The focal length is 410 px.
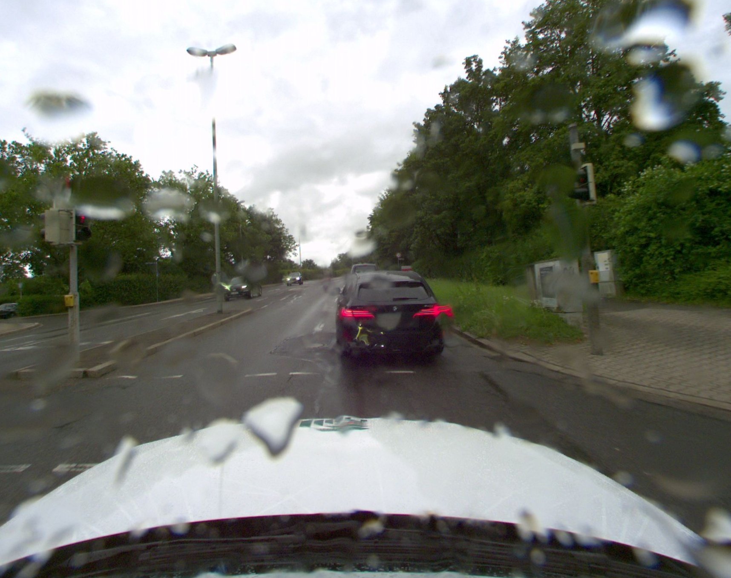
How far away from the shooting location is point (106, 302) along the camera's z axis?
1250 inches

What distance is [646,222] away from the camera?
1215 centimetres

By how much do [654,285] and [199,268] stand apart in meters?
36.8

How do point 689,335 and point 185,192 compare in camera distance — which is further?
point 185,192

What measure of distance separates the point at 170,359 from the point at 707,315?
35.1ft

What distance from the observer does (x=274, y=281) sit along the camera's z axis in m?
66.1

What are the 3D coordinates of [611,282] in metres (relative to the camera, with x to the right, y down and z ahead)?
(7.62, -0.25, 13.82)

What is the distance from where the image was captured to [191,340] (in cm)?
955

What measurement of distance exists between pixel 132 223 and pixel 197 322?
24.4 meters

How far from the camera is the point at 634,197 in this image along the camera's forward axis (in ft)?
42.9

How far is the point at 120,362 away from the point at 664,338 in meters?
9.31

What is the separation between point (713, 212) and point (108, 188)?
32570 millimetres

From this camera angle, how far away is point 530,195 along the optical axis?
1829 centimetres

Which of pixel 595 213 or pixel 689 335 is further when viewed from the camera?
pixel 595 213

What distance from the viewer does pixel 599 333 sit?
8.13 metres

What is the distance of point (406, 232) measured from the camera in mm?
32656

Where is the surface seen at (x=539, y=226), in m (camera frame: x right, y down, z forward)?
(6.84, -2.49, 17.12)

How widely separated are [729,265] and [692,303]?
1131 mm

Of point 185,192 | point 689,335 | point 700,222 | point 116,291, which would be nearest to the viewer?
point 689,335

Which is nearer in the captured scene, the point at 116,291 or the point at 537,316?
the point at 537,316

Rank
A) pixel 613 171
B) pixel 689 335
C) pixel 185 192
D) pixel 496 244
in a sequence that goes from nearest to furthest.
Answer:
pixel 689 335, pixel 613 171, pixel 496 244, pixel 185 192

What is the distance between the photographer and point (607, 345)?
7.23 meters

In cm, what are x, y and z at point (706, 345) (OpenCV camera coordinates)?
(513, 82, 689)
